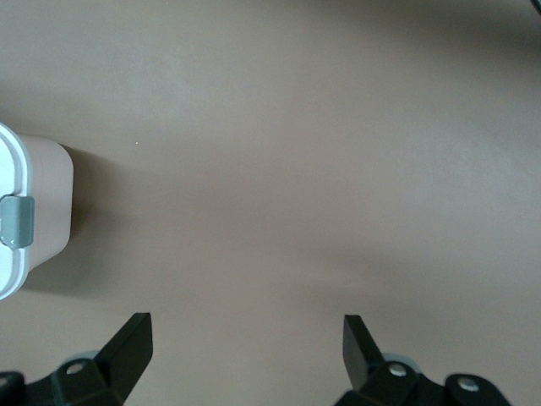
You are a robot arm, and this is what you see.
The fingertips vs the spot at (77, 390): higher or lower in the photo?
In the photo, the fingertips appear higher than the spot at (77, 390).
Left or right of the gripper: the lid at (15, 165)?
Looks like left.
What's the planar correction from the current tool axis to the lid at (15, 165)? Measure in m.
The gripper should go 0.30 m to the left and 0.08 m up.
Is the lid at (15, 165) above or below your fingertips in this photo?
In the photo, the lid at (15, 165) is above the fingertips.
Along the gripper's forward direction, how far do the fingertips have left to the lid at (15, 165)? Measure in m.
Something like 0.24 m.
